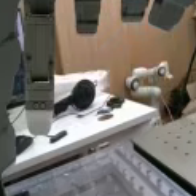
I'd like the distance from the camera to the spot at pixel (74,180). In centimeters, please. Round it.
33
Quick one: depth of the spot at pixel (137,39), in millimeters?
2891
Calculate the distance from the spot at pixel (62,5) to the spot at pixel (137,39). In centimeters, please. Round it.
102
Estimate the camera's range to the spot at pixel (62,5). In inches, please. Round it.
99
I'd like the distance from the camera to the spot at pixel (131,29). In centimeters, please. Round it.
285
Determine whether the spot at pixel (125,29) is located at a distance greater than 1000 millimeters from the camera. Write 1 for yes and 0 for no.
1
